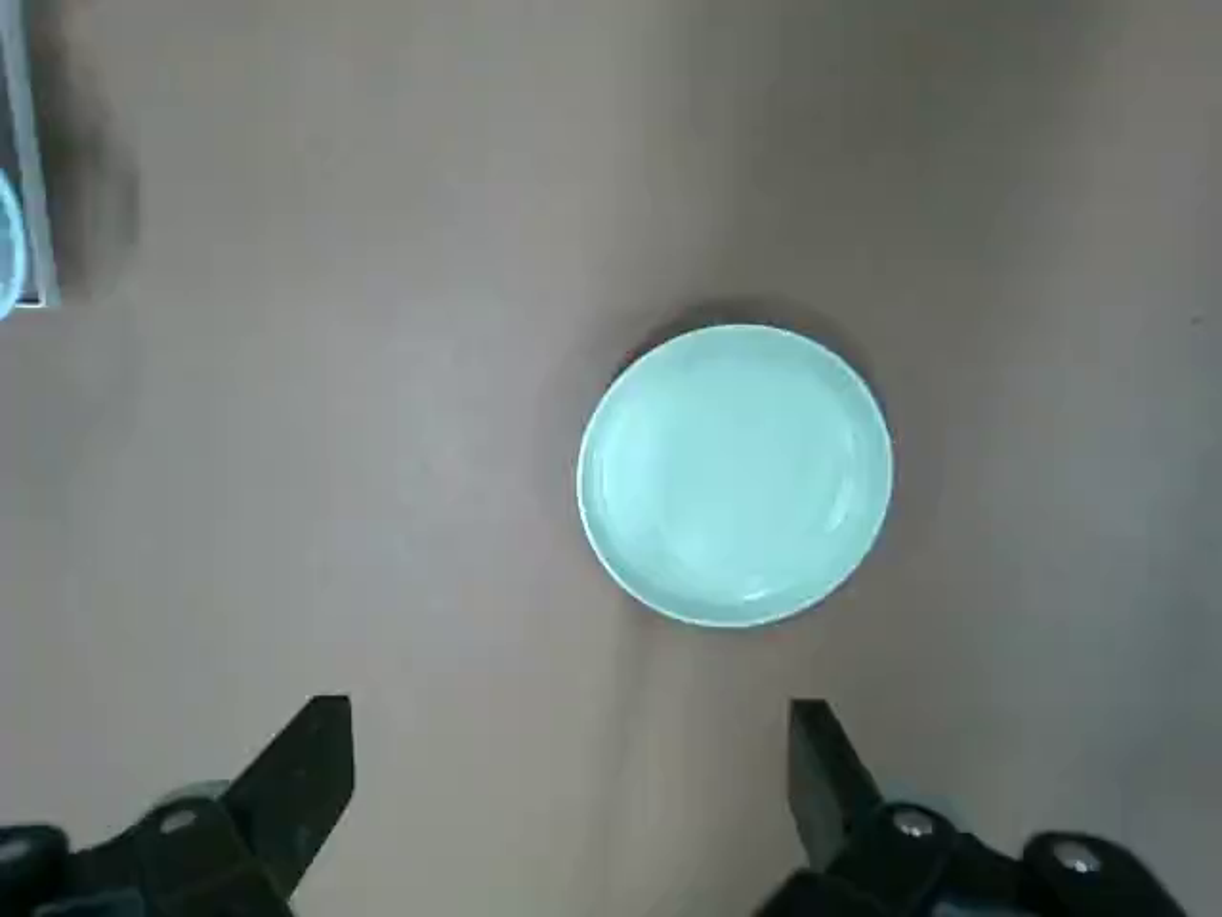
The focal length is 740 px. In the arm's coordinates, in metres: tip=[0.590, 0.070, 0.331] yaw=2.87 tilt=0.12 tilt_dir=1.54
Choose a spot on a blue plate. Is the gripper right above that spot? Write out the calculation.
Blue plate: at (736, 459)
Going straight down, the gripper lands at: (595, 430)
Error right in the picture ~ 0.091 m
Error up in the picture ~ -0.022 m
Picture right, in the arm's axes = (cos(yaw), sin(yaw)) = (cos(2.87), sin(2.87)) = (-0.963, 0.268)
Picture up, in the arm's axes = (-sin(yaw), cos(yaw)) = (-0.268, -0.963)
Move = error right * picture right + error up * picture up = 0.091 * (-0.963, 0.268) + (-0.022) * (-0.268, -0.963) = (-0.082, 0.046) m
Target = tip + move = (0.590, 0.070) + (-0.082, 0.046) = (0.508, 0.116) m
Distance to move = sqrt((-0.082)**2 + 0.046**2) = 0.094 m
Lined up (within 0.02 m)? 0.094 >= 0.02, so no
